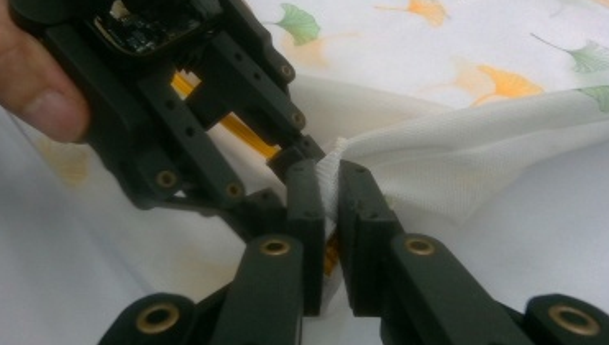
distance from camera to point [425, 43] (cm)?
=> ~28.0 centimeters
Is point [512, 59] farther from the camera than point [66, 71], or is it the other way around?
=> point [512, 59]
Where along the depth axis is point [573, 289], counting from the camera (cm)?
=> ~17.9 centimeters
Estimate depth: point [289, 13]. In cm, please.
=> ~28.6 centimeters
